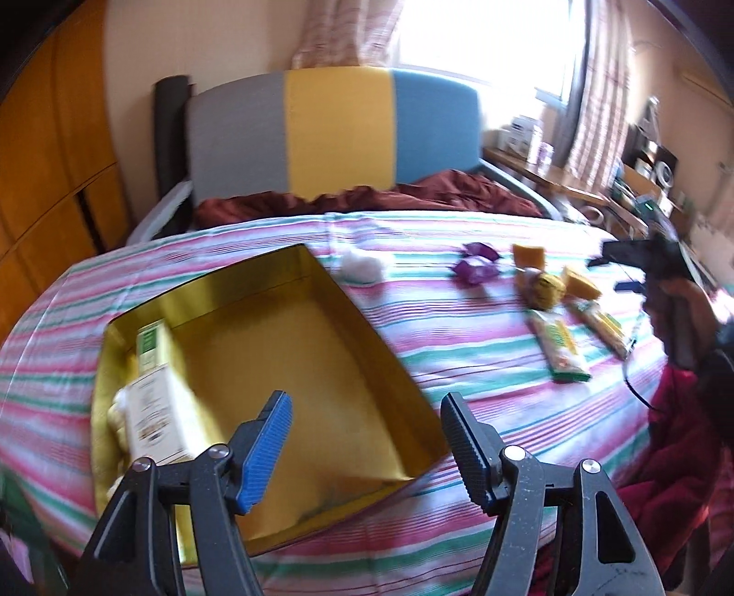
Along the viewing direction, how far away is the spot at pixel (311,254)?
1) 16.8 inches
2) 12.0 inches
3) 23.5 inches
2
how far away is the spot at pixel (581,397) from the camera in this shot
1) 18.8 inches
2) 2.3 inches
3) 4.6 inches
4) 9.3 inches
4
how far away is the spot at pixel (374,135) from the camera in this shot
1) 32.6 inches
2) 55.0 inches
1
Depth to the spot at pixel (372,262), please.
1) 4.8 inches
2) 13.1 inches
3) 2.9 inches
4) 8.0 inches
2
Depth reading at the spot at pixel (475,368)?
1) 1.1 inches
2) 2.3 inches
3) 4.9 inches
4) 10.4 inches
4
